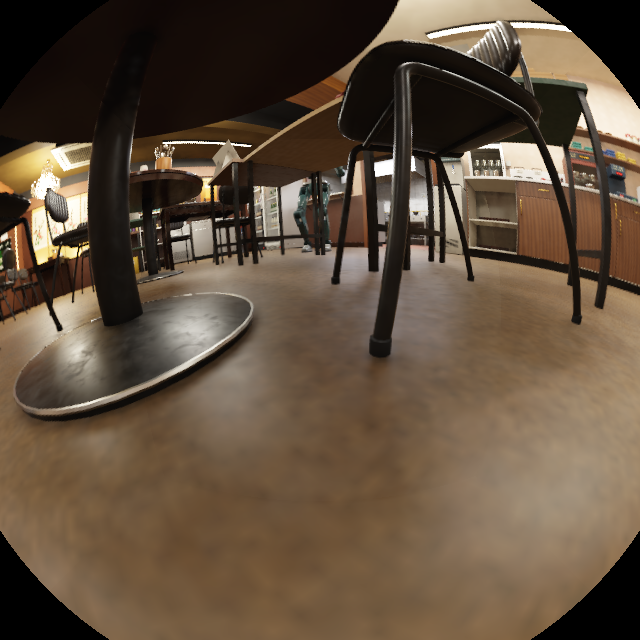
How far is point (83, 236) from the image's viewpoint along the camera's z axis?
2.523ft

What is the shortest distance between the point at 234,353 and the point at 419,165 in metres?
6.500

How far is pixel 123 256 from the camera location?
29.1cm

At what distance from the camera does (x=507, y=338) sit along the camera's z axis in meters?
0.257

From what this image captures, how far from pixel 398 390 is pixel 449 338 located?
5.62 inches

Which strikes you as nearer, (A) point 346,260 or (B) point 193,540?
(B) point 193,540

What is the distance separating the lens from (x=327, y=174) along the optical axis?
682.6 cm

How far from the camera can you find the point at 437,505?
84mm

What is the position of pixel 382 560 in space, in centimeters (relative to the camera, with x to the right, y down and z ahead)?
(2.9, 11.0, 6.1)

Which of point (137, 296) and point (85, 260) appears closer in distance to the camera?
point (137, 296)

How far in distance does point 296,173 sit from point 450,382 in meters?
2.095

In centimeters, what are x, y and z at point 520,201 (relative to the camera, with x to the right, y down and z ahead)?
(184.1, -108.8, 134.7)

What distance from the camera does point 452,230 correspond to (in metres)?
2.155

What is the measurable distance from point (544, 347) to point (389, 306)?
25.3cm

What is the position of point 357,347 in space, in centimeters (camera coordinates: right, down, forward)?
(4.5, 3.3, 27.4)

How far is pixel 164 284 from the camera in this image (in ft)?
3.427

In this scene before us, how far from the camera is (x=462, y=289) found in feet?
1.815

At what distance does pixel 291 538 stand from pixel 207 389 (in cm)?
16.1

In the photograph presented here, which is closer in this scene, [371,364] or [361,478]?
[361,478]

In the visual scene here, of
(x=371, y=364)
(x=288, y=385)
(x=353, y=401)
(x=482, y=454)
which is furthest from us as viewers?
(x=371, y=364)

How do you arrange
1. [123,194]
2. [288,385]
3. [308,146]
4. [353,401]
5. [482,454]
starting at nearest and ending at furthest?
1. [482,454]
2. [353,401]
3. [288,385]
4. [123,194]
5. [308,146]

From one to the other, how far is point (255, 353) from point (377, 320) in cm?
14.9

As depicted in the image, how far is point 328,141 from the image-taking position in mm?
1107
